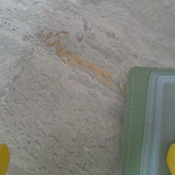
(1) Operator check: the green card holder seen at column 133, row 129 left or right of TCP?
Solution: Looks like right.
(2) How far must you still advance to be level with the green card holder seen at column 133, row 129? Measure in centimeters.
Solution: 1.5 cm more.
